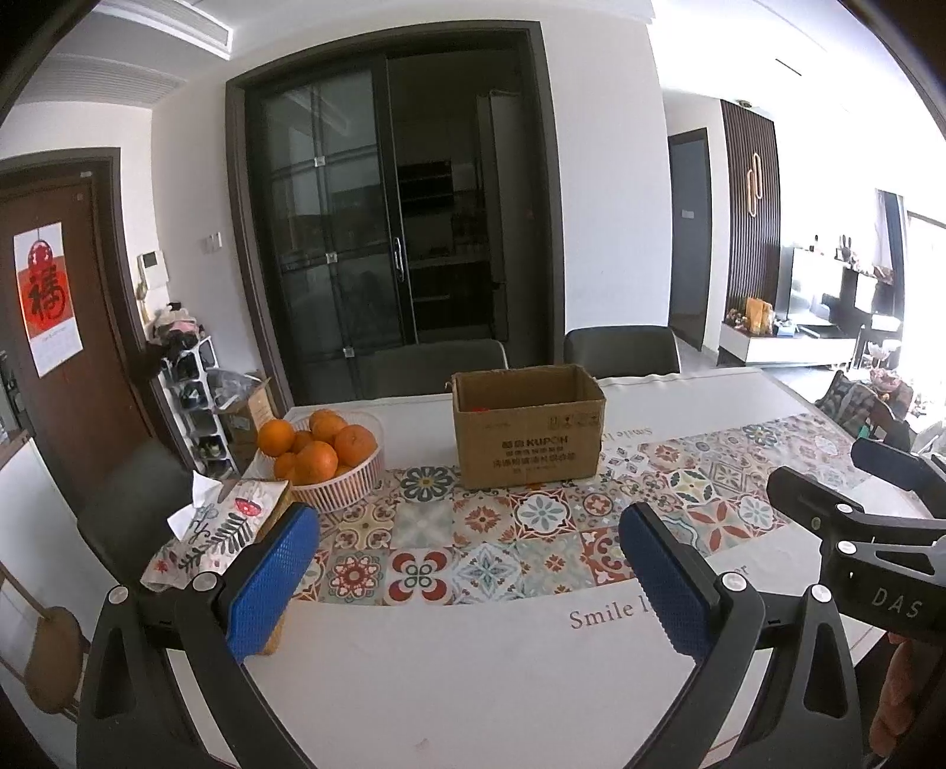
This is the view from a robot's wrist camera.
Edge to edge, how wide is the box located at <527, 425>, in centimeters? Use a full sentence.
From the image, the width of the box located at <527, 425> is estimated at 23.0 cm.
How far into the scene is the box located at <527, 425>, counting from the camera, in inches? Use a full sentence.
Seen from the camera, the box located at <527, 425> lies at a depth of 21.2 in.
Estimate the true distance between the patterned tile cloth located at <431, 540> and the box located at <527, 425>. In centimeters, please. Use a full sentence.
Measured in 3D, the distance from the patterned tile cloth located at <431, 540> to the box located at <527, 425> is 22.4 cm.
